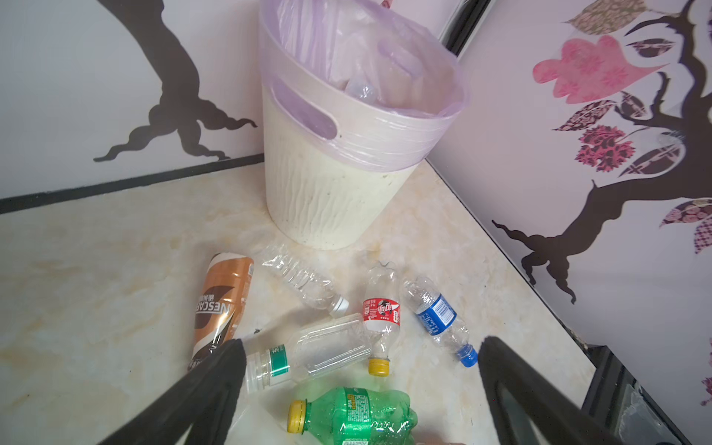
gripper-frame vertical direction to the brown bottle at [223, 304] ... Down
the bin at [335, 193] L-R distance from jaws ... Left 2.9 centimetres
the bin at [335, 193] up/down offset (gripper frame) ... Down 3.8 centimetres
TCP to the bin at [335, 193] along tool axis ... 24.0 centimetres
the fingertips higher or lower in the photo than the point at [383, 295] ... Lower
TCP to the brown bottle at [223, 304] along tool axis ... 17.3 centimetres
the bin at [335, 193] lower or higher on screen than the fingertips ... Higher
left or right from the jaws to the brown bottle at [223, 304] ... Left
